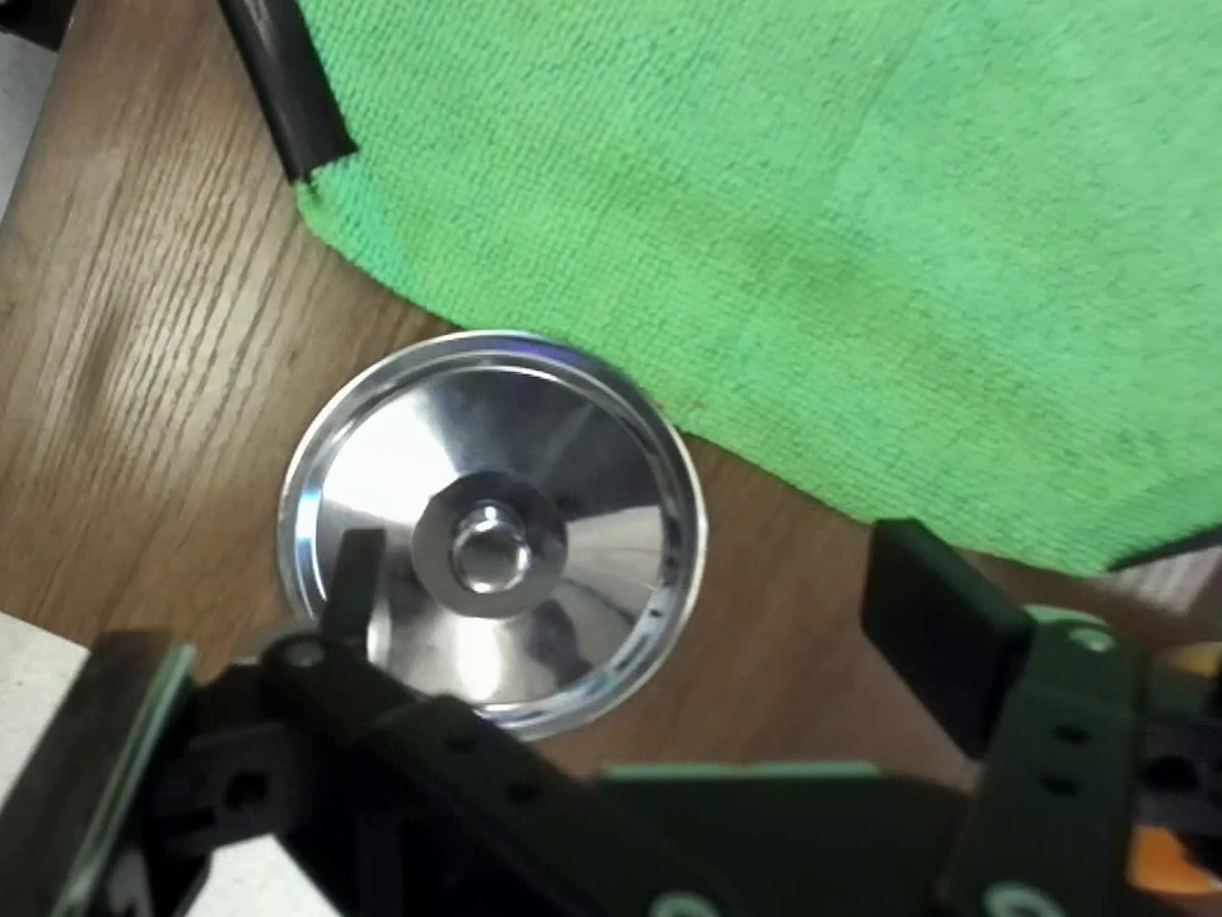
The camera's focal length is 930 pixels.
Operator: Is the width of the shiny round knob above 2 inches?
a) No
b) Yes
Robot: a)
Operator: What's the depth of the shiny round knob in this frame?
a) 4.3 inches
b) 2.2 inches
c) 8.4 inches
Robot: c)
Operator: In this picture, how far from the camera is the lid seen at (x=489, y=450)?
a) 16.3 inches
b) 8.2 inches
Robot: b)
